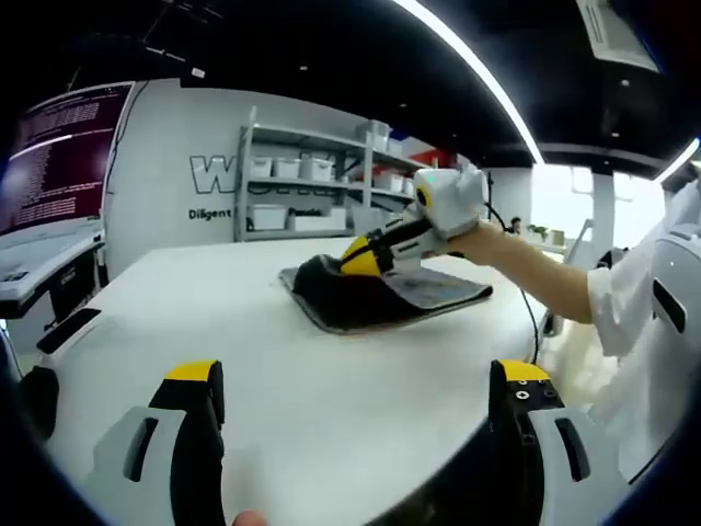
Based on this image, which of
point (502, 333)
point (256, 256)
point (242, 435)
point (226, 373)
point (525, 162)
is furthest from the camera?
point (525, 162)

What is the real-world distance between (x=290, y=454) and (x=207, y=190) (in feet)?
9.406

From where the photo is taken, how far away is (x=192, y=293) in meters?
0.367

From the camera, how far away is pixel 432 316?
1.103 ft

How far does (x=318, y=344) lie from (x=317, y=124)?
342.2 centimetres

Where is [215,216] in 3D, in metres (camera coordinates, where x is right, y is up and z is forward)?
(-1.654, 0.554, 2.344)

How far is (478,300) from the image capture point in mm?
396

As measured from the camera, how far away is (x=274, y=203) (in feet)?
9.135

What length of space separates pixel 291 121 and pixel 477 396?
3398 mm

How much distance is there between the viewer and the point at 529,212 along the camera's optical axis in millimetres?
4550

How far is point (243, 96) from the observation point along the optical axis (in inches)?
85.62

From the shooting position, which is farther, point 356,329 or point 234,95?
point 234,95

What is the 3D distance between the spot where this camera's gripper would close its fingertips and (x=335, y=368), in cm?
10.2

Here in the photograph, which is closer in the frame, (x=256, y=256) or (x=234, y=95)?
(x=256, y=256)

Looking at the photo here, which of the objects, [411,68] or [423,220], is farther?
[411,68]

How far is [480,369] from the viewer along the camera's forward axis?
0.200m

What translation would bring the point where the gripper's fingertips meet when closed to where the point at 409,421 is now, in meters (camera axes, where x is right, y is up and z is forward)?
(0.043, -0.068, 0.019)

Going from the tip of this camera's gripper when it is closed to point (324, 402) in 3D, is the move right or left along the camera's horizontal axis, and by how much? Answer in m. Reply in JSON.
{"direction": "left", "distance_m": 0.023}

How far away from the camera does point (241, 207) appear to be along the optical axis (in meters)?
2.012

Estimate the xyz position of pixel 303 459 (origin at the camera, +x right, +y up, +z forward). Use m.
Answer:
(-0.033, -0.124, 0.105)

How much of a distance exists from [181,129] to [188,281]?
2655 millimetres

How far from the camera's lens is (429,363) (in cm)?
22.0

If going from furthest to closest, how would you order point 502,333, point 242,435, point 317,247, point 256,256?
1. point 317,247
2. point 256,256
3. point 502,333
4. point 242,435

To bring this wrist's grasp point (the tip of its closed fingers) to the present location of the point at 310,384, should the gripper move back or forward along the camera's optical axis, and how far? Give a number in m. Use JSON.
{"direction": "forward", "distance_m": 0.060}

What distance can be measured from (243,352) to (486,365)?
0.264m

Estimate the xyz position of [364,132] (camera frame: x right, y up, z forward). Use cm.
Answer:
(12.0, 188.9, 297.1)

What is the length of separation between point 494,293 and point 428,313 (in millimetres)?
228
